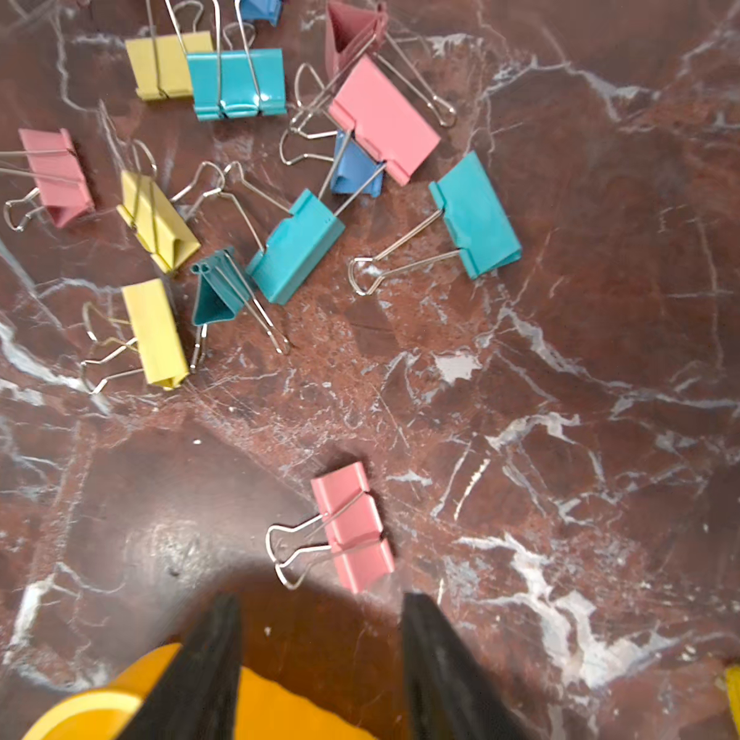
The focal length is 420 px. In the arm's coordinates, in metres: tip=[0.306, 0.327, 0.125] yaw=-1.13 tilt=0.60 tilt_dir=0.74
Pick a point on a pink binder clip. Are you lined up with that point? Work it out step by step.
Pink binder clip: pixel (359, 548)
Spot straight below the gripper: (366, 508)
Error right in the image ≈ -0.004 m
Error up in the image ≈ -0.018 m
Image right, in the arm's axes = (cos(yaw), sin(yaw)) = (cos(-1.13), sin(-1.13)) = (0.427, -0.904)
Image up, in the arm's axes = (-sin(yaw), cos(yaw)) = (0.904, 0.427)
Move = error right × image right + error up × image up = -0.004 × (0.427, -0.904) + (-0.018) × (0.904, 0.427) = (-0.018, -0.004) m
Target = tip + move = (0.306, 0.327) + (-0.018, -0.004) = (0.288, 0.323) m
Length of the move = √((-0.018)² + (-0.004)²) = 0.018 m
Lined up (within 0.02 m)? 0.018 < 0.02, so yes
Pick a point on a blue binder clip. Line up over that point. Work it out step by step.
Blue binder clip: pixel (483, 235)
Spot straight below the gripper: (366, 508)
Error right in the image ≈ 0.056 m
Error up in the image ≈ 0.124 m
Image right, in the arm's axes = (cos(yaw), sin(yaw)) = (cos(-1.13), sin(-1.13)) = (0.427, -0.904)
Image up, in the arm's axes = (-sin(yaw), cos(yaw)) = (0.904, 0.427)
Move = error right × image right + error up × image up = 0.056 × (0.427, -0.904) + 0.124 × (0.904, 0.427) = (0.136, 0.002) m
Target = tip + move = (0.306, 0.327) + (0.136, 0.002) = (0.442, 0.329) m
Length of the move = √(0.136² + 0.002²) = 0.136 m
Lined up already (within 0.02 m)? 0.136 ≥ 0.02, so no
